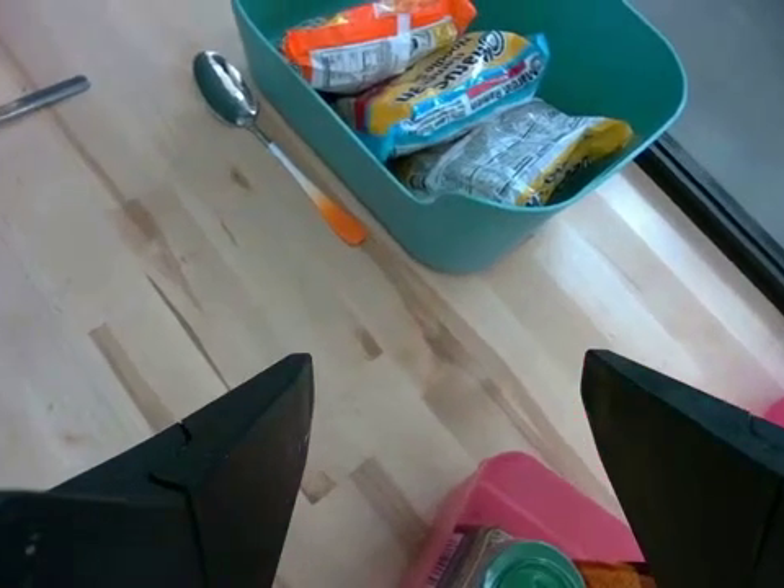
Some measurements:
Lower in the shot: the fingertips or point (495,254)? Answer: the fingertips
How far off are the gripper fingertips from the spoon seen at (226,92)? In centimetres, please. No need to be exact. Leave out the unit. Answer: 32
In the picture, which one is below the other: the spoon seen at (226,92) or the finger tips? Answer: the finger tips
